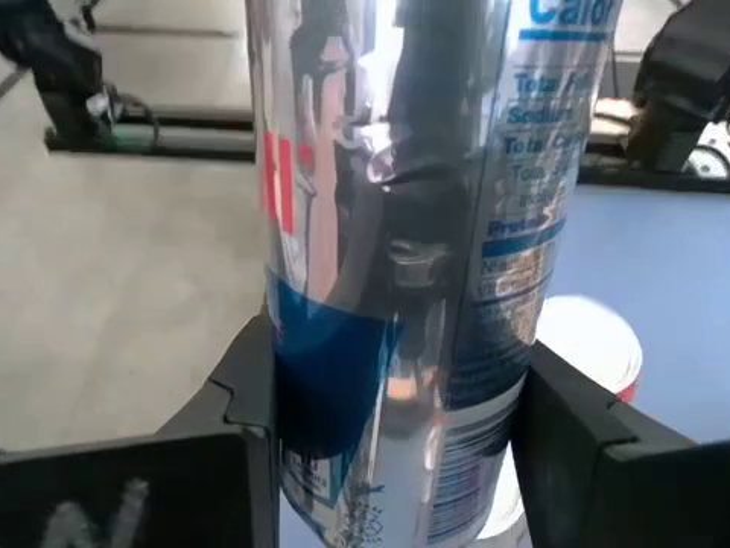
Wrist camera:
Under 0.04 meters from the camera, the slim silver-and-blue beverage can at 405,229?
no
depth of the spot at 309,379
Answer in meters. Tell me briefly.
The range from the camera to the spot at 309,379 is 0.081 meters.
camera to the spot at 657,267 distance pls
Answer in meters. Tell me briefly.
The spot at 657,267 appears at a camera distance of 0.427 meters.
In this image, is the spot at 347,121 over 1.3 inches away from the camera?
yes
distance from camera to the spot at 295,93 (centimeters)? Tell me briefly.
The range from the camera to the spot at 295,93 is 6.5 centimeters.
